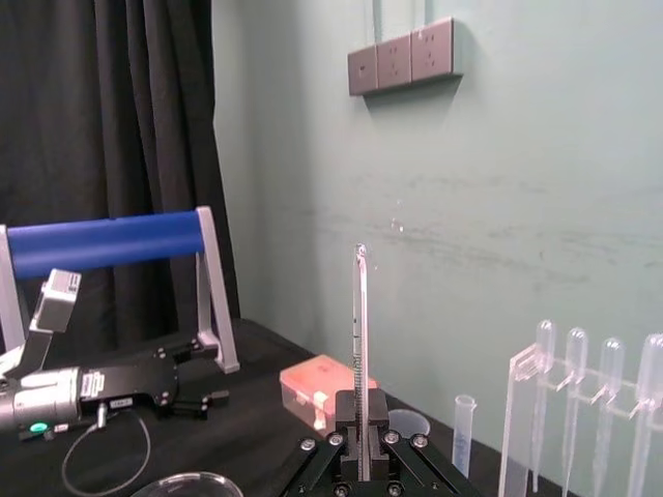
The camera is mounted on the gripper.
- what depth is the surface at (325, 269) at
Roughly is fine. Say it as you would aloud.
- one thousand one hundred thirty-eight millimetres
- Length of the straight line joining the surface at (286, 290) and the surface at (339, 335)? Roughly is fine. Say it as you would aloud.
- two hundred seventy millimetres
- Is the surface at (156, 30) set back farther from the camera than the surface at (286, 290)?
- no
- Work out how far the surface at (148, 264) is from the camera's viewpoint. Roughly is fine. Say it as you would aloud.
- one thousand one hundred twenty millimetres
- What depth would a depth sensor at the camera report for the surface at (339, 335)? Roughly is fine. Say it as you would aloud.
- one thousand one hundred forty-two millimetres
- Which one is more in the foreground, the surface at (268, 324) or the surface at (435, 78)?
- the surface at (435, 78)
